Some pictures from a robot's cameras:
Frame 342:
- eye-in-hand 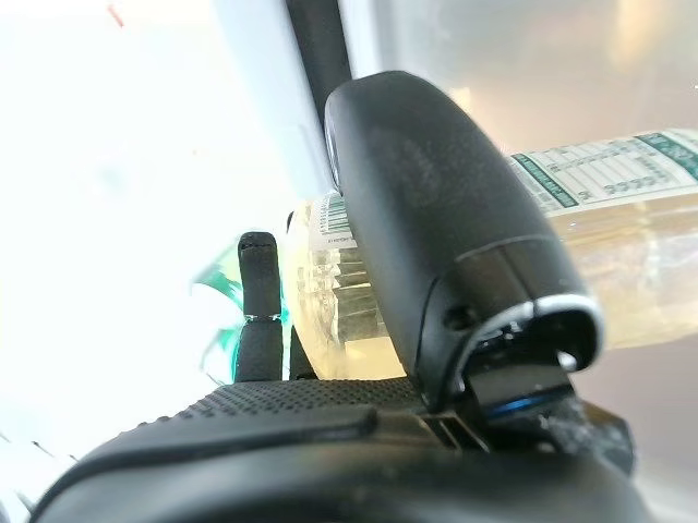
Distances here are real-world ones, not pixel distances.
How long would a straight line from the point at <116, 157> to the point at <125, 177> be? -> 0.6 inches
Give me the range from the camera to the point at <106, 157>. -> 10.2 inches
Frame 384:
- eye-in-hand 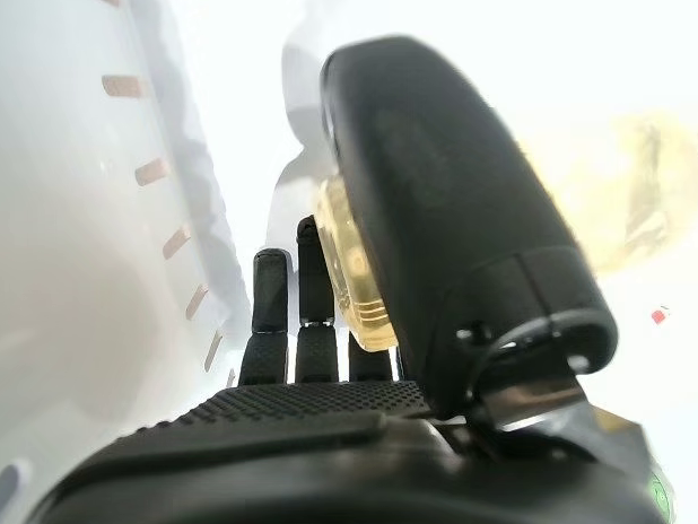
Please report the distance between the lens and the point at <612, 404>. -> 10.6 inches
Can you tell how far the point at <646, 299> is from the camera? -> 8.8 inches
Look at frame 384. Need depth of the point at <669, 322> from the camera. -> 9.2 inches
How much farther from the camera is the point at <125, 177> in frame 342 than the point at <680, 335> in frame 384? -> 1.6 inches
